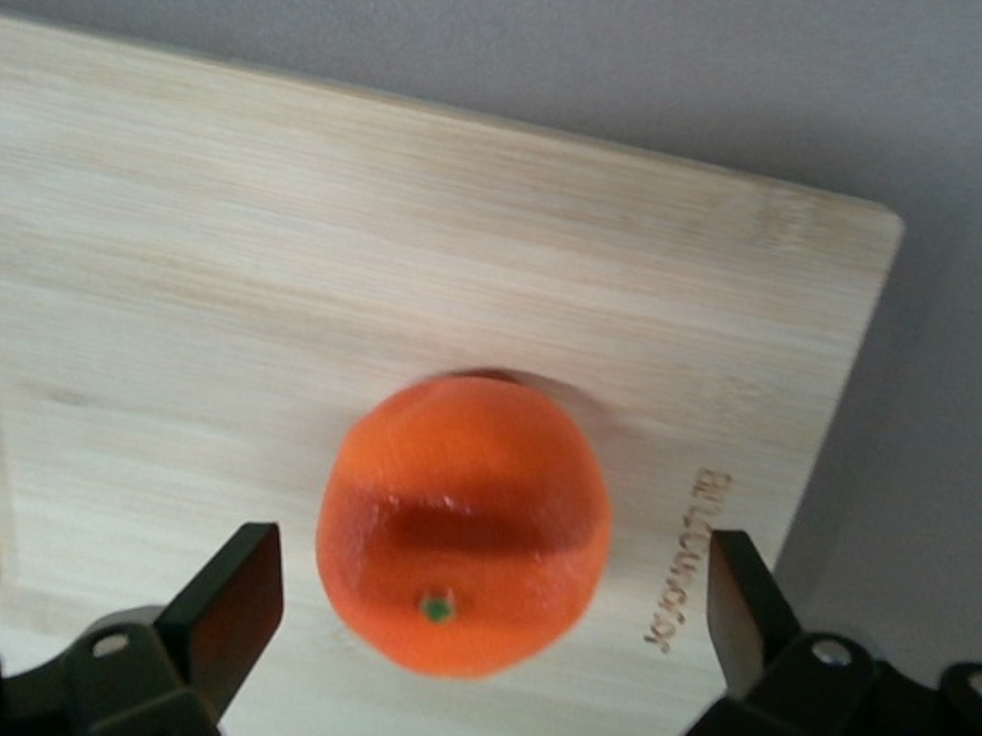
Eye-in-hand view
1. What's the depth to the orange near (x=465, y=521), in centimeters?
Maybe 16.4cm.
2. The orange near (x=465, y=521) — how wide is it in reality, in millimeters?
Just about 71mm.
